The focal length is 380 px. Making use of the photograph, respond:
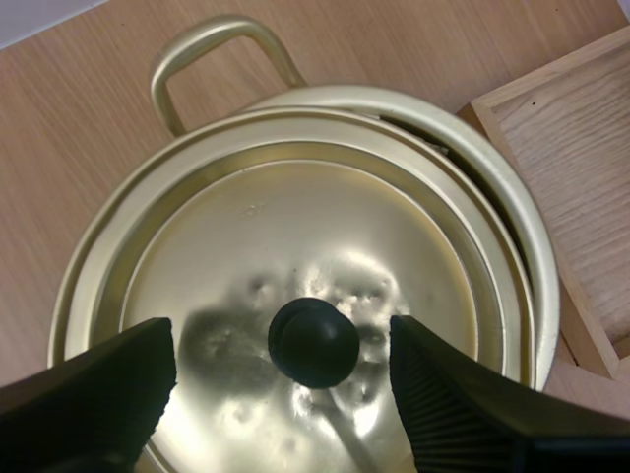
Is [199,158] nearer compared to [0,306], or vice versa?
[199,158]

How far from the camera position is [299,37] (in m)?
0.224

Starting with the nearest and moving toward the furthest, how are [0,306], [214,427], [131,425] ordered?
[131,425], [214,427], [0,306]

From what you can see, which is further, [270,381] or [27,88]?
[27,88]

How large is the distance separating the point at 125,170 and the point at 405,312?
17.4 centimetres

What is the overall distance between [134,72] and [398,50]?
0.508ft

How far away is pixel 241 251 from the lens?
0.145 metres

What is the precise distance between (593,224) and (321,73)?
0.177 meters

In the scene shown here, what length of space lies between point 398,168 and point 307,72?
107mm

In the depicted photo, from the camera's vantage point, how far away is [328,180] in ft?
0.493

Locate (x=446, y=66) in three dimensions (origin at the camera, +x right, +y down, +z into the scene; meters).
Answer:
(0.074, -0.100, 0.226)

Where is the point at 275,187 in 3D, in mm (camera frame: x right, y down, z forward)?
(-18, -19, 149)

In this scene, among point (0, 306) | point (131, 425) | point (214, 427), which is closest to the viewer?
point (131, 425)

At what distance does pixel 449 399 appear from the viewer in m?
0.073

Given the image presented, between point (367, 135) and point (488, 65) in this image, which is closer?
point (367, 135)

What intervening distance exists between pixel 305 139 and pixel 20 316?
19.0 centimetres

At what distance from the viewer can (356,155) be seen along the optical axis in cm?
15.1

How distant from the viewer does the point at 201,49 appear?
130 millimetres

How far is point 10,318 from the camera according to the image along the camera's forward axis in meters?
0.208

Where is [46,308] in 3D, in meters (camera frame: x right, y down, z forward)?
(-0.152, 0.041, 0.210)

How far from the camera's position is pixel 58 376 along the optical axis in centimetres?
7.3

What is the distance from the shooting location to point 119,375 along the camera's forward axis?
0.086 m

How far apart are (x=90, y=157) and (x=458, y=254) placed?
0.204m
